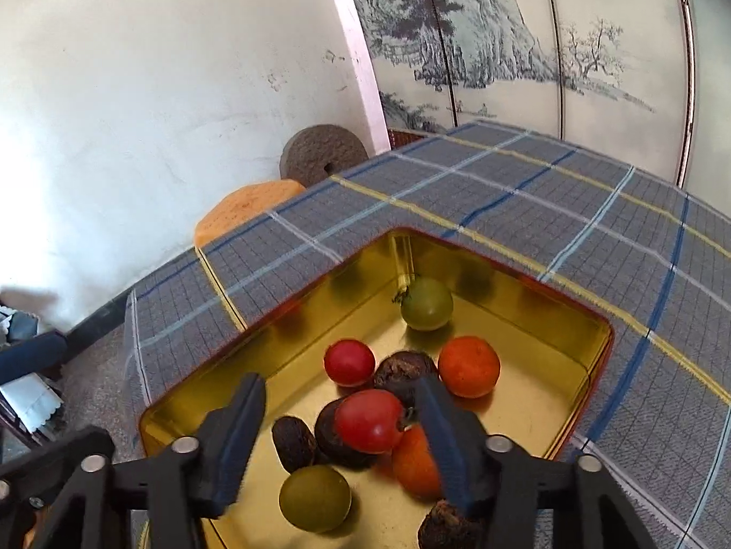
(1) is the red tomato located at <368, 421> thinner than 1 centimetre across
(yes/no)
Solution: no
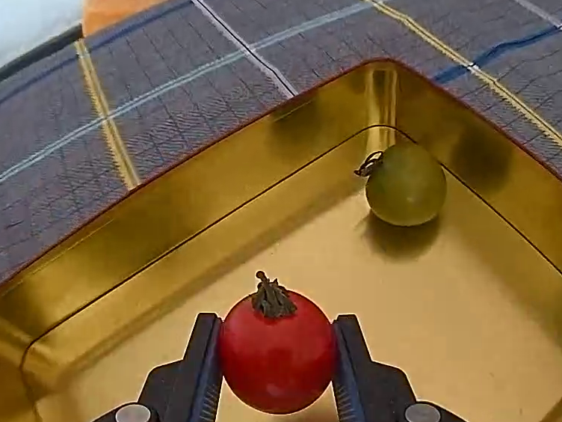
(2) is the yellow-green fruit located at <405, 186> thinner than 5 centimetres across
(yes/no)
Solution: yes
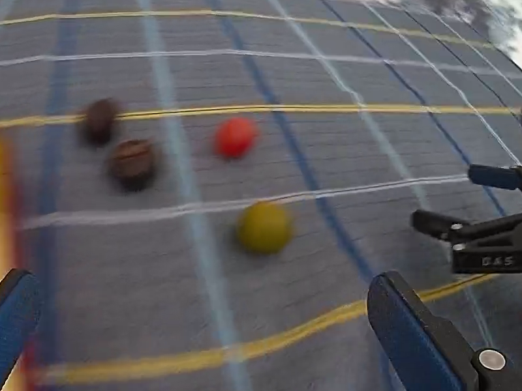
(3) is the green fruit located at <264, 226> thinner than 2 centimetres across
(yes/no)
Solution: no
